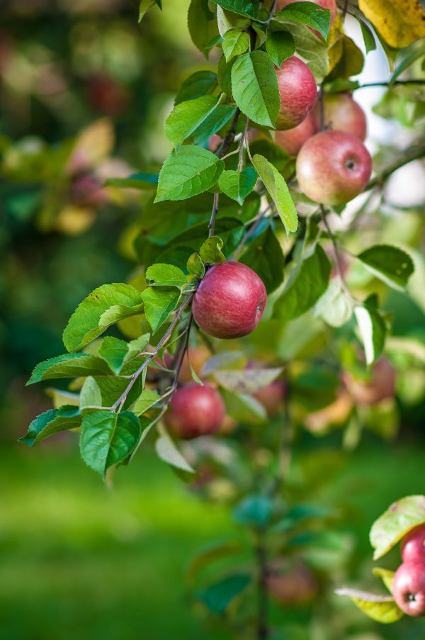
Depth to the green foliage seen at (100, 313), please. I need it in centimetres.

About 98.2 cm.

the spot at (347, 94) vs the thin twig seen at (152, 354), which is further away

Probably the spot at (347, 94).

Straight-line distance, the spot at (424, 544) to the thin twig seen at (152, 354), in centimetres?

Roughly 34.6 cm.

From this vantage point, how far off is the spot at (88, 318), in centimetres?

The spot at (88, 318) sits about 98.6 cm away.

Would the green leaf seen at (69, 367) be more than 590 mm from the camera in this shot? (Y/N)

Y

